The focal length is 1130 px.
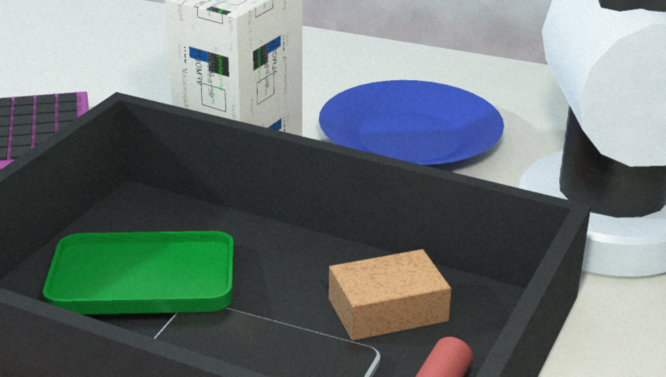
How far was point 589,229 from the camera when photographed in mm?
806

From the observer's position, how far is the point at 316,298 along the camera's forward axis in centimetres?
78.0

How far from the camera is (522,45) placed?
1210 millimetres

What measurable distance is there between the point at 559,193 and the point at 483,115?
171 millimetres

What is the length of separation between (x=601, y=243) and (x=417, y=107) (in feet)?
0.921

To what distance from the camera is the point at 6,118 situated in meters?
0.976

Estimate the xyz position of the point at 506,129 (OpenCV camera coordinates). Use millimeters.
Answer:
(156, -53, 1013)

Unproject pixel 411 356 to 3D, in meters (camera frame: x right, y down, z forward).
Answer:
(0.050, 0.108, 0.727)

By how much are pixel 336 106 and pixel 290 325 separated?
31.6cm

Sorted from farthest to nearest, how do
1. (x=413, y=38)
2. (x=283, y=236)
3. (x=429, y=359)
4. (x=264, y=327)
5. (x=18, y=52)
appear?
(x=413, y=38)
(x=18, y=52)
(x=283, y=236)
(x=264, y=327)
(x=429, y=359)

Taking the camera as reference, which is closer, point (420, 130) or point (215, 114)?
point (215, 114)

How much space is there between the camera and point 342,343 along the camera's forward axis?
2.378 feet

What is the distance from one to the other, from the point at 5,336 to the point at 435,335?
0.896ft

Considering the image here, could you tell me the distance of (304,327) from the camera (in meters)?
0.752

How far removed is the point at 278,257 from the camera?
0.823 m

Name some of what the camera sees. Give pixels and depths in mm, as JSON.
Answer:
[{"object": "plate", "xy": [412, 121], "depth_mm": 1014}, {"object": "box", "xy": [389, 294], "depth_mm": 737}]

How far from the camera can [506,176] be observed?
940 millimetres

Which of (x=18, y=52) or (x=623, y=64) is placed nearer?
(x=623, y=64)
